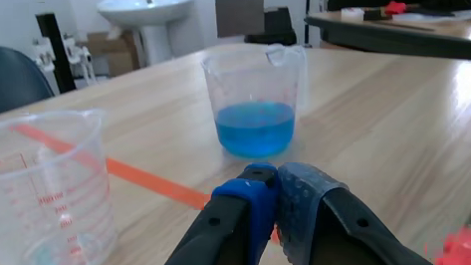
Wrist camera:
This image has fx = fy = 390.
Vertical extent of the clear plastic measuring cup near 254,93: 3.4 inches
